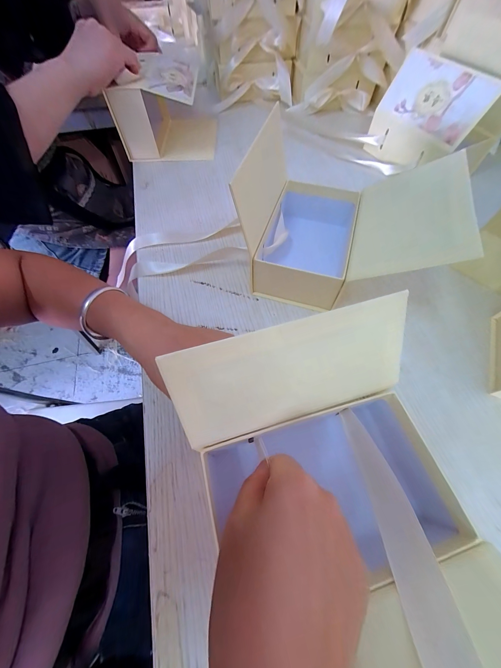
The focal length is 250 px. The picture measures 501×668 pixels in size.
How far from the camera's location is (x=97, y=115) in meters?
0.649

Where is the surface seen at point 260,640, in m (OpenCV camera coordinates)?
(0.004, 0.108, 0.087)

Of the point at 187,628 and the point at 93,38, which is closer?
the point at 187,628

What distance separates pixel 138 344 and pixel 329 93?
2.152 feet

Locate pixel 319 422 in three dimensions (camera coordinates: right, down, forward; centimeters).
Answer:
(6.4, 8.2, 22.9)

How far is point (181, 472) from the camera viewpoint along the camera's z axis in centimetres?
21.8

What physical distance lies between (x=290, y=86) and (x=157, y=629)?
879mm

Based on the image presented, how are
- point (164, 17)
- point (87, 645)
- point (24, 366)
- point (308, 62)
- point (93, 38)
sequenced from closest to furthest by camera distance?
point (87, 645) < point (93, 38) < point (308, 62) < point (164, 17) < point (24, 366)

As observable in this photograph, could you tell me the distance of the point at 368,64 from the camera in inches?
19.82

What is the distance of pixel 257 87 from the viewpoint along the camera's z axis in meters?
0.564

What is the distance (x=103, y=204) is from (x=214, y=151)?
333mm

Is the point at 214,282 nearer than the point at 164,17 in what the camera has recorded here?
Yes

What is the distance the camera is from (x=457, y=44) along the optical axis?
0.380 metres

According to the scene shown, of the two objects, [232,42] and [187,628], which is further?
[232,42]

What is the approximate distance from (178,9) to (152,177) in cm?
90.3

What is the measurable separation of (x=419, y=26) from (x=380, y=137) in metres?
0.172

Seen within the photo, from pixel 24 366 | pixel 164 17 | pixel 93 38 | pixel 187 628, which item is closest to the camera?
pixel 187 628

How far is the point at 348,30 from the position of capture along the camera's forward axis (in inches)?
17.79

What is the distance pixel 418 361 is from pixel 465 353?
0.189 feet

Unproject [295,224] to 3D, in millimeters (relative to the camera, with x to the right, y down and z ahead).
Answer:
(69, -168, 383)

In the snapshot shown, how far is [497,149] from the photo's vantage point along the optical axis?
1.480ft

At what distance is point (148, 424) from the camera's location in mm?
237

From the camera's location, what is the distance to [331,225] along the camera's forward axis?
37.0 centimetres
